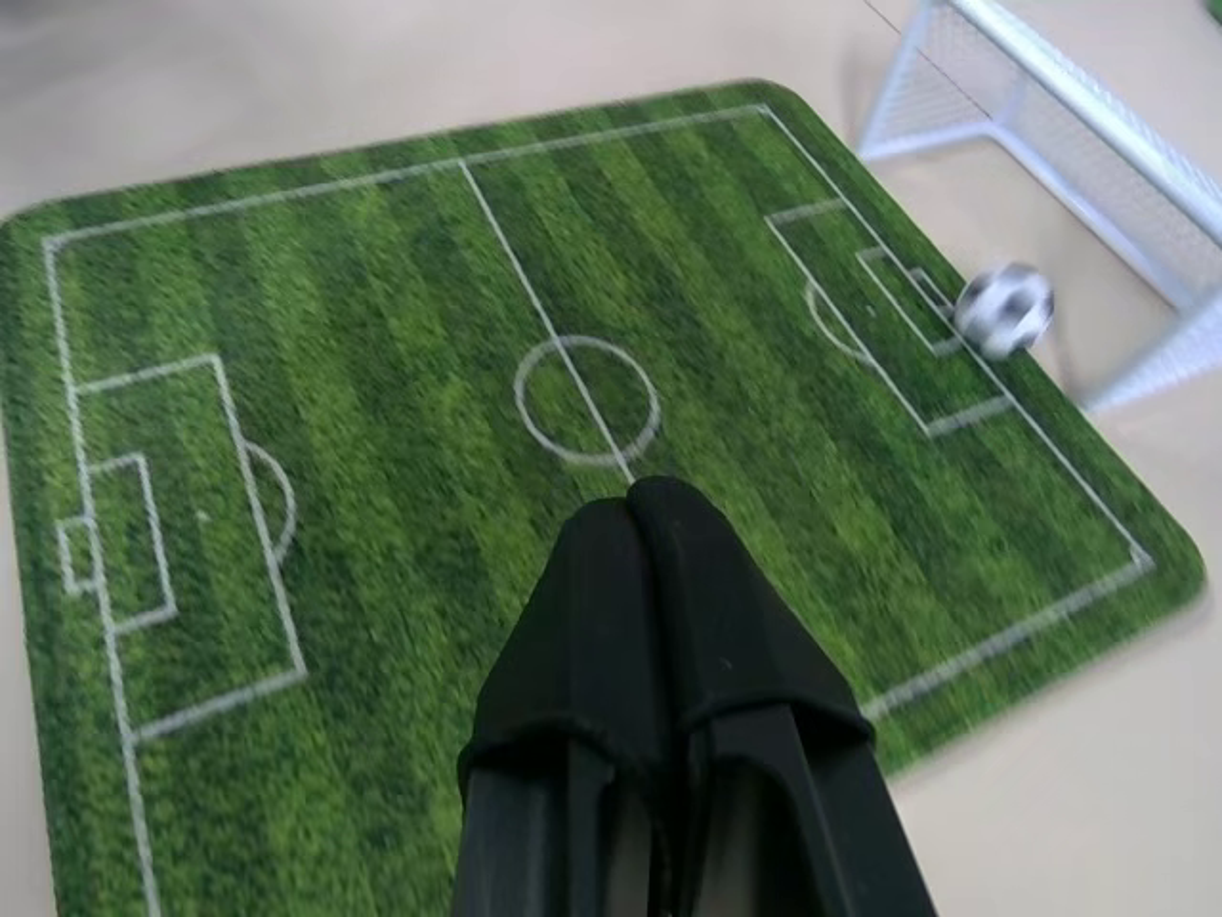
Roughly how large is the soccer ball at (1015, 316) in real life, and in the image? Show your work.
True size ≈ 2.1 cm
Edge pixels: (974, 280), (1038, 337)
Size in pixels = √((1038 − 974)² + (337 − 280)²) = 86 px
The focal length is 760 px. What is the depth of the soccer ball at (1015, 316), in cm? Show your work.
Depth = focal length × true size / size in pixels = 760 × 2.1 / 86 = 18.6 cm
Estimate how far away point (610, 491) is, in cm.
16.3
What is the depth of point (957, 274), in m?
0.21
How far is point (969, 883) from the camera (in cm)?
13.1
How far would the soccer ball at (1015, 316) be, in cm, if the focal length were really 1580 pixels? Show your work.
Depth = focal length × true size / size in pixels = 1580 × 2.1 / 86 = 38.6 cm
